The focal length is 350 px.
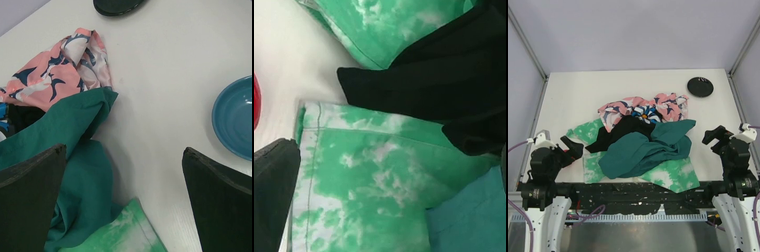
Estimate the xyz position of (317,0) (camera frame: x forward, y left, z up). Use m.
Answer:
(0.286, 0.052, 0.104)

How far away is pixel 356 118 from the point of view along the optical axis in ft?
1.047

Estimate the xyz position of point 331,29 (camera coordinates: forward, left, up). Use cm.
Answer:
(29.8, 4.1, 8.4)

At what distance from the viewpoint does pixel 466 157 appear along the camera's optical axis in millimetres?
313

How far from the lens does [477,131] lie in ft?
0.879

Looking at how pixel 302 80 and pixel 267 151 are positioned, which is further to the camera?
pixel 302 80

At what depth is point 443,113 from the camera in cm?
31.4

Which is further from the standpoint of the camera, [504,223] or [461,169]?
[461,169]

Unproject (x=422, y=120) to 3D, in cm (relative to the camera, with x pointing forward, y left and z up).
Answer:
(32.6, -4.0, 0.6)

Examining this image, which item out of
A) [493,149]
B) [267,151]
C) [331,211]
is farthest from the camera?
[331,211]

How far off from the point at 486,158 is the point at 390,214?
9.9 centimetres

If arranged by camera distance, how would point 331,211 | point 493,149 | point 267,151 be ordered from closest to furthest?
point 267,151 → point 493,149 → point 331,211

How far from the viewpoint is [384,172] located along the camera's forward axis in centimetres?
31.6

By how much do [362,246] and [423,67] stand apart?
16.4cm

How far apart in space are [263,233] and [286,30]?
0.744 feet

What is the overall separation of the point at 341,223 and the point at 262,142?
0.095 metres

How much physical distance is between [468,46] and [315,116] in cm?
14.4

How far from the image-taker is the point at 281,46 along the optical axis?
30.3cm

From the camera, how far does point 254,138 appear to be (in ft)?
0.952

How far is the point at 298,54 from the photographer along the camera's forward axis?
0.309m

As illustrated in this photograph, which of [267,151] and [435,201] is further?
[435,201]

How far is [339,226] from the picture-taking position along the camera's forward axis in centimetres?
30.6

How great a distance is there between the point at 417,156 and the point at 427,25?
126 millimetres
